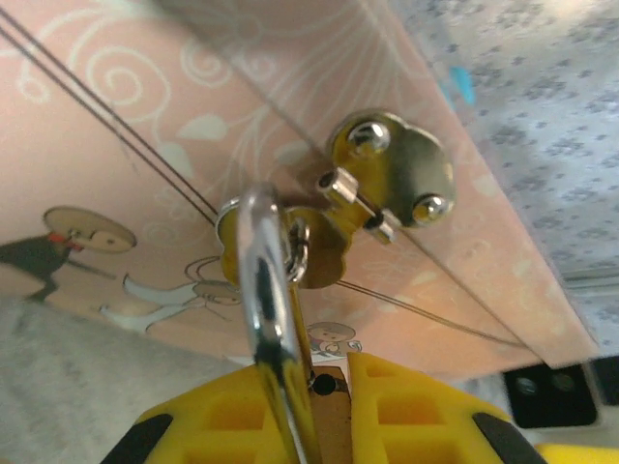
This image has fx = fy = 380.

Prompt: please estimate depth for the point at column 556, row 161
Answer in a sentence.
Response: The estimated depth of the point at column 556, row 161 from the camera is 61.1 centimeters.

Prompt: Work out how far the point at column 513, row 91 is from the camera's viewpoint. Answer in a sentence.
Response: The point at column 513, row 91 lies at roughly 53.7 centimeters from the camera.

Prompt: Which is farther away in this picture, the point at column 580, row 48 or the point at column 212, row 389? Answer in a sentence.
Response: Comparing how far the point at column 580, row 48 and the point at column 212, row 389 are from the camera, the farther is the point at column 580, row 48.

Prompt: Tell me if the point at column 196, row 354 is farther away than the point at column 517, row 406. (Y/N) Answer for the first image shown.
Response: N

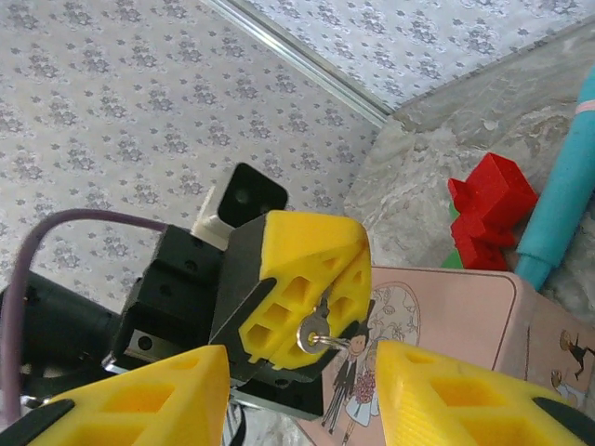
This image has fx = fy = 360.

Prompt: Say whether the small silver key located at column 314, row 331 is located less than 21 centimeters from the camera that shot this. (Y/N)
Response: Y

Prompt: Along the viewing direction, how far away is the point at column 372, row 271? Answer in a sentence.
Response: In camera coordinates, the point at column 372, row 271 has a depth of 37.7 centimeters.

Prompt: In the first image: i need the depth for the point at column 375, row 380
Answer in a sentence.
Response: Relative to the camera, the point at column 375, row 380 sits at a depth of 7.5 centimeters.

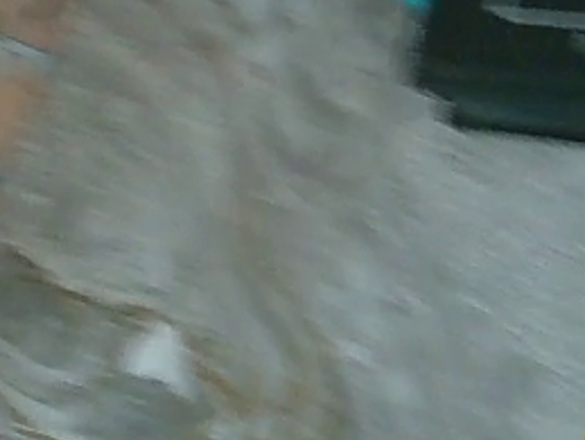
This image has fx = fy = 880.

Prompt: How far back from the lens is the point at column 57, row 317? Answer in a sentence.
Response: Measured from the camera, the point at column 57, row 317 is 26.8 centimeters away.

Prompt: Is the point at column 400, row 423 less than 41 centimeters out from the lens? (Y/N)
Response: Y

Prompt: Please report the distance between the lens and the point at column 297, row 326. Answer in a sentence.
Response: The distance from the camera to the point at column 297, row 326 comes out to 23.9 centimeters.

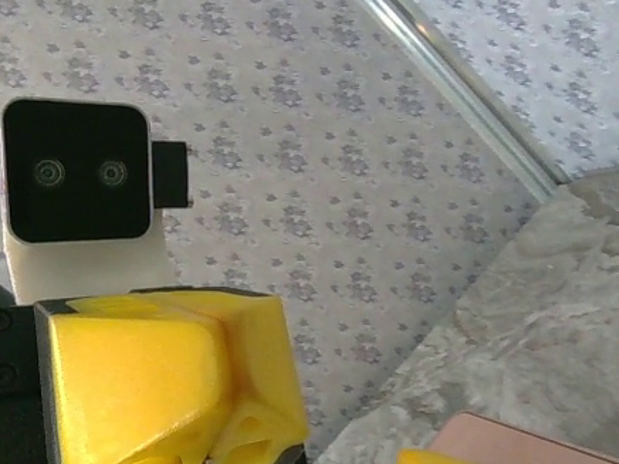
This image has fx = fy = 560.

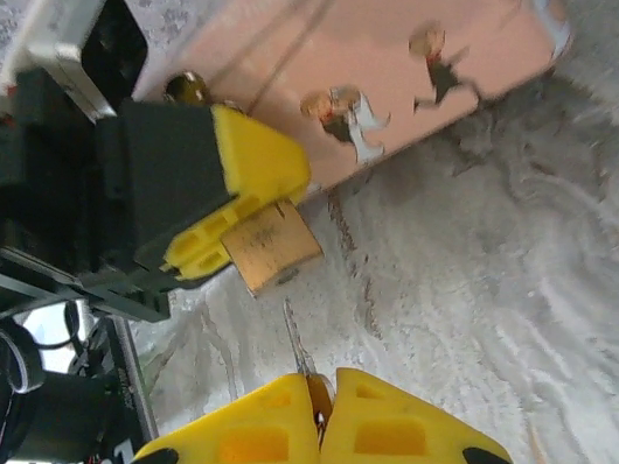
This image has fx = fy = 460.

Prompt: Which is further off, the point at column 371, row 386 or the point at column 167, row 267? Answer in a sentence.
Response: Depth comparison of the point at column 371, row 386 and the point at column 167, row 267: the farther is the point at column 167, row 267.

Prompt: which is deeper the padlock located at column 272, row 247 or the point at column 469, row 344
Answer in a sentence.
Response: Between the point at column 469, row 344 and the padlock located at column 272, row 247, the one that lies farther from the camera is the point at column 469, row 344.

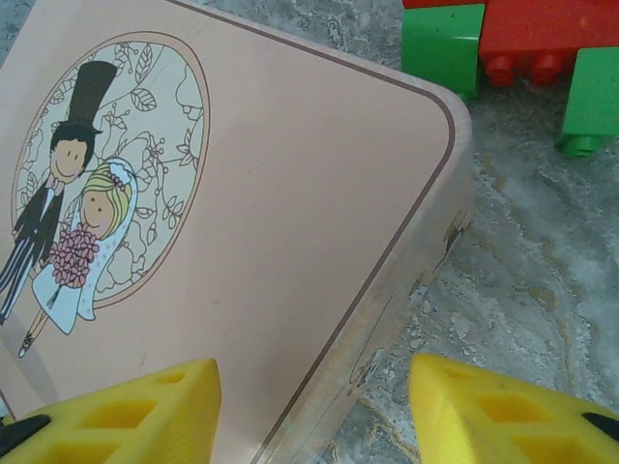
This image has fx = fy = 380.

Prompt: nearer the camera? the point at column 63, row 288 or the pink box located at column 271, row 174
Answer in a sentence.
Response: Measured from the camera, the closer of the point at column 63, row 288 and the pink box located at column 271, row 174 is the pink box located at column 271, row 174.

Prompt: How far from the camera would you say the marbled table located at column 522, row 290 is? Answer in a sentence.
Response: The range from the camera to the marbled table located at column 522, row 290 is 15.5 centimeters.

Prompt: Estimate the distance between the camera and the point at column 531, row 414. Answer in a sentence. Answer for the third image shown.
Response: The z-distance from the camera to the point at column 531, row 414 is 21.4 centimeters.

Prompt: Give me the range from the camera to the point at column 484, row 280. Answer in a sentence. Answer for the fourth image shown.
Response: Relative to the camera, the point at column 484, row 280 sits at a depth of 72.6 centimeters.

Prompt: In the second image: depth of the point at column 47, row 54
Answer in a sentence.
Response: The scene depth at the point at column 47, row 54 is 64.9 centimeters.

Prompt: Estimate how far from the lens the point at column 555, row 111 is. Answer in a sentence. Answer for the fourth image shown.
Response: In camera coordinates, the point at column 555, row 111 has a depth of 71.8 centimeters.

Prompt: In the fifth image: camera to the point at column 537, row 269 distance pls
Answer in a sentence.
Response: The point at column 537, row 269 sits 18.3 centimeters from the camera.

